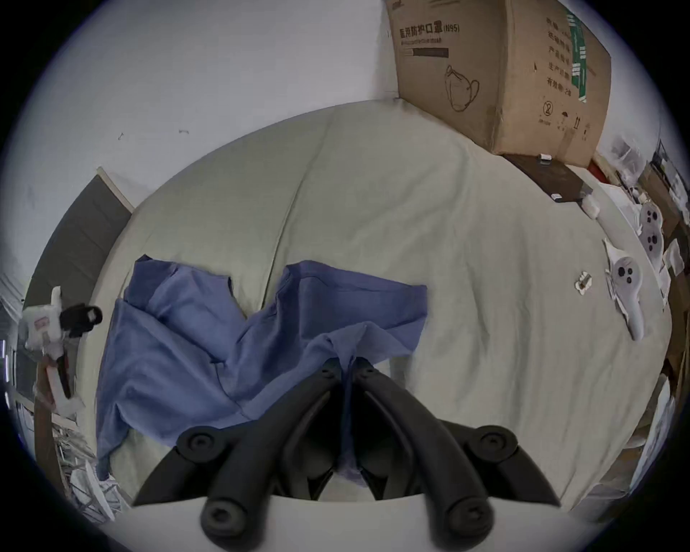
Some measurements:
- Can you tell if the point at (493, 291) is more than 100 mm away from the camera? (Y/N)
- Y
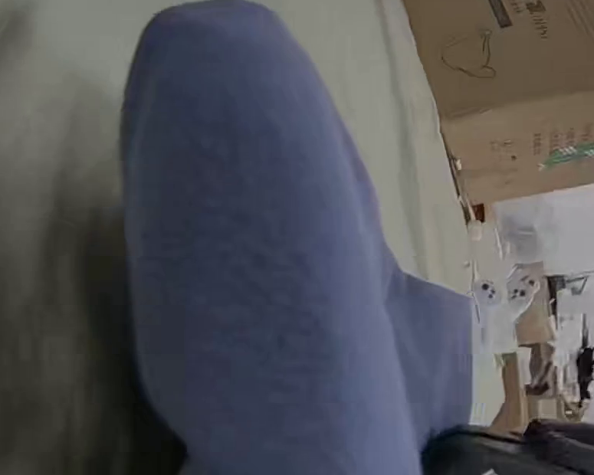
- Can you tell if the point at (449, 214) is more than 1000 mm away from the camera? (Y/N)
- N
